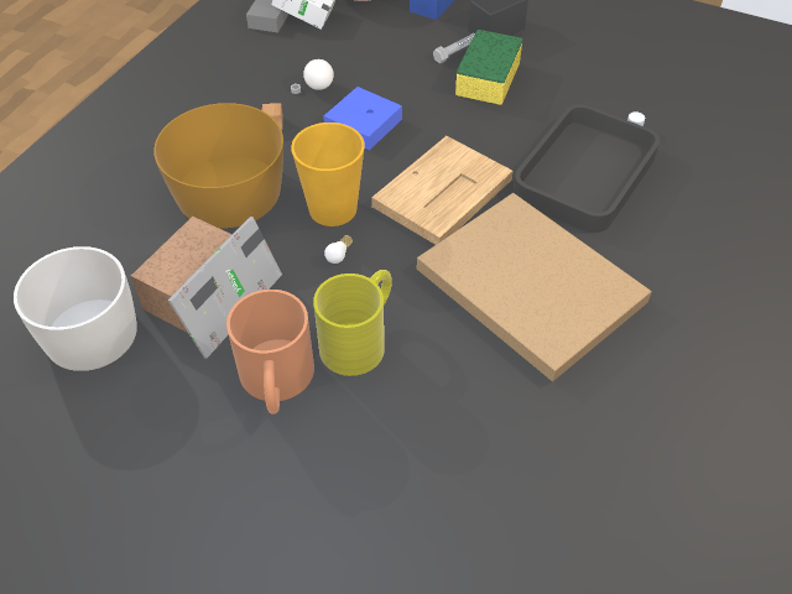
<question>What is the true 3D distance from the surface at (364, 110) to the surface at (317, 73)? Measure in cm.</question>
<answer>9.0 centimetres</answer>
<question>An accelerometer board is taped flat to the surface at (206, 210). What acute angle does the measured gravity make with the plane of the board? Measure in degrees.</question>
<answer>9°</answer>
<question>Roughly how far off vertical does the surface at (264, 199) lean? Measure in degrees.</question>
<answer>10°</answer>
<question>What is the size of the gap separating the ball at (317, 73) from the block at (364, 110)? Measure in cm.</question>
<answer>4.0 centimetres</answer>
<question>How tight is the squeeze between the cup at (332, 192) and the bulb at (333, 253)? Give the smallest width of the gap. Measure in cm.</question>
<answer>2.9 centimetres</answer>
